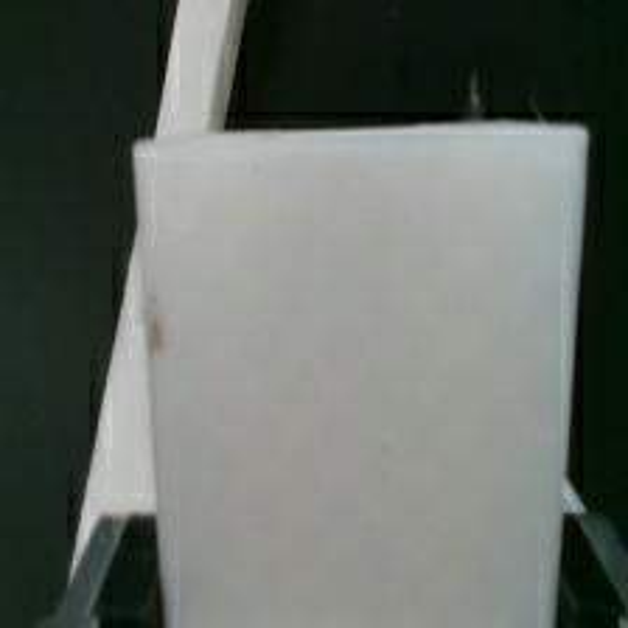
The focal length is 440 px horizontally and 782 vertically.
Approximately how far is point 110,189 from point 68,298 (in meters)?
0.042

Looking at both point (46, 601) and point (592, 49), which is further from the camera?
point (46, 601)

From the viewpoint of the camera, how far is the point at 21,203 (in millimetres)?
232

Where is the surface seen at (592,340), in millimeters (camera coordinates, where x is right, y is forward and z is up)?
(138, 224, -9)

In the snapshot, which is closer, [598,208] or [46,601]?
[598,208]

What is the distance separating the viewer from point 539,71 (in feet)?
0.684

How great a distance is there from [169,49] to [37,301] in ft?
0.350

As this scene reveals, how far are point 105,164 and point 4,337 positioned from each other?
0.083 m

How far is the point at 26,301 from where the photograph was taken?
0.239 meters

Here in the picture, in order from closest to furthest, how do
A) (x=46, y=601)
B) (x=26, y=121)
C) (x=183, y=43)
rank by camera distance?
(x=183, y=43), (x=26, y=121), (x=46, y=601)

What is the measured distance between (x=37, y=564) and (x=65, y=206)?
0.124 metres

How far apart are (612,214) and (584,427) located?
0.063 metres

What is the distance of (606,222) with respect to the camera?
0.216 metres

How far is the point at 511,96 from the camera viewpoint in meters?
0.211

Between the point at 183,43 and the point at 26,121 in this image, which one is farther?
the point at 26,121

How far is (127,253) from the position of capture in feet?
0.761

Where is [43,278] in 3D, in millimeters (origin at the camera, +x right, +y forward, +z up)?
(-146, 237, 9)

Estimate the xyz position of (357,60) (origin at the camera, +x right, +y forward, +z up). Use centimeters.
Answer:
(1.9, 21.3, 6.7)

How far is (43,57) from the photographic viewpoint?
221 mm

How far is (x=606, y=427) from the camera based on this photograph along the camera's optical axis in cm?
23.0

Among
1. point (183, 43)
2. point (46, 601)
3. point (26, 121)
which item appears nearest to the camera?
point (183, 43)

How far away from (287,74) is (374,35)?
43 mm

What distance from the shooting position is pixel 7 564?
26.3cm
